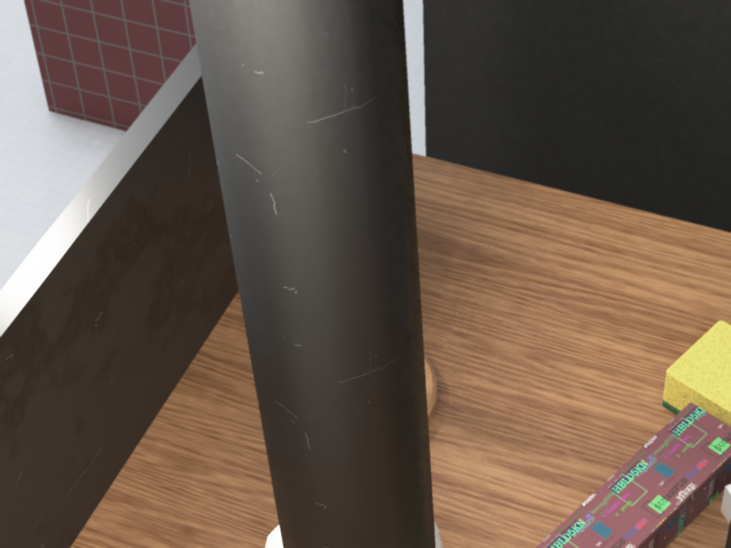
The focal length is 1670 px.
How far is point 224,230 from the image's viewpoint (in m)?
1.257

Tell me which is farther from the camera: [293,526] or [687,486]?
[687,486]

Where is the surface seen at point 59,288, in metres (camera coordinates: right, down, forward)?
(-0.190, 0.009, 1.037)

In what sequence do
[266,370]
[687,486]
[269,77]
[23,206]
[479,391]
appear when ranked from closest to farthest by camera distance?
[269,77] → [266,370] → [687,486] → [479,391] → [23,206]

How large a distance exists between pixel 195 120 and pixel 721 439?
1.388 ft

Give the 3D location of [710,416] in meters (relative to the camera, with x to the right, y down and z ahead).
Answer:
(0.239, 0.099, 1.158)

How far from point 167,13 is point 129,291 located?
1.416 meters

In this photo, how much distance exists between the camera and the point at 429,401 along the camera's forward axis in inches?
47.61

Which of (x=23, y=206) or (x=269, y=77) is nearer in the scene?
(x=269, y=77)

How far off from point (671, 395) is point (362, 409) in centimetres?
47.9

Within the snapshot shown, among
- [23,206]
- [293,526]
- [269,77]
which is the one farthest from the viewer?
[23,206]

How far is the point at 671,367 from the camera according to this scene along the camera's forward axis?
3.900 ft

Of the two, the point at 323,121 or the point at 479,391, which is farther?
the point at 479,391

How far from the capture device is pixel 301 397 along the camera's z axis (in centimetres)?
76.9

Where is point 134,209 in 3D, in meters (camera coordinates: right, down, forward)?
(-0.153, -0.043, 1.106)

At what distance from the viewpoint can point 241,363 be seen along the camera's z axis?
1.261 meters

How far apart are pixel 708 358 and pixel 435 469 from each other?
21.1 cm

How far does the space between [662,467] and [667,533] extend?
0.045 metres

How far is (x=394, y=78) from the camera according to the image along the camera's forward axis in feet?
2.167

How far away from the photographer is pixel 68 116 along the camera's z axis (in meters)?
2.743

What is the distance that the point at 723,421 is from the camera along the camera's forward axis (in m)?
1.172

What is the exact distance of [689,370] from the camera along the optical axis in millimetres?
1187

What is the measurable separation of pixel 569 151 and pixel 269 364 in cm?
96.0
